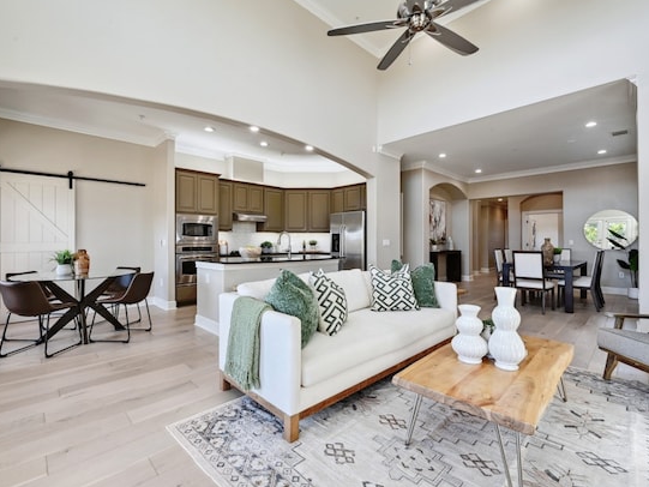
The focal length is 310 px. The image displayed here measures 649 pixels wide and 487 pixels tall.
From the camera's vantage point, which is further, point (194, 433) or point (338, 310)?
point (338, 310)

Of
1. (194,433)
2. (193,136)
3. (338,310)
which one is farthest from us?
(193,136)

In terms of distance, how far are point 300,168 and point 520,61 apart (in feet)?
16.0

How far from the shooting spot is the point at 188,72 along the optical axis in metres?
3.27

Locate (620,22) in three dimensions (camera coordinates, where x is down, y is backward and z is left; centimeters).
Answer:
(-235, -337, -315)

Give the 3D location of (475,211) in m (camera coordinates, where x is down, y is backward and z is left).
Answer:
(-0.99, -9.77, -4.73)

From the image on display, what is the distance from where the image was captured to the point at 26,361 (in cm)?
293

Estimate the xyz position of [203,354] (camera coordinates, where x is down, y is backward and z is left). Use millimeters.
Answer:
(1162, -3182, 1268)

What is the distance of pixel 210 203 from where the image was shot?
598cm

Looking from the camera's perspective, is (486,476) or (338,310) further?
(338,310)

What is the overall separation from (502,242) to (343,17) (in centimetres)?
1078

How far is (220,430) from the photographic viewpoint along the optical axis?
6.26 ft

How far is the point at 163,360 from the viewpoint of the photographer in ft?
9.88

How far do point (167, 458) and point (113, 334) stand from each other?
9.34 ft

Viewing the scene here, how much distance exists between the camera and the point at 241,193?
6.76 metres

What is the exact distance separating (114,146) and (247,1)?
3381mm

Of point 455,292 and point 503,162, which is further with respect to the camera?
point 503,162

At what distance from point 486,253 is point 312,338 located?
10.8 meters

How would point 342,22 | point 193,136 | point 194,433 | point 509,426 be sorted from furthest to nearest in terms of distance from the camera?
point 193,136 > point 342,22 > point 194,433 > point 509,426

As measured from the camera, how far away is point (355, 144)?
16.9 ft

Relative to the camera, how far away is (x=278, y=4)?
4096mm

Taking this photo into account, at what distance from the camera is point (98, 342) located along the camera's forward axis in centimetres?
352

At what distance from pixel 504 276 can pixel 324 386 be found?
16.7 ft
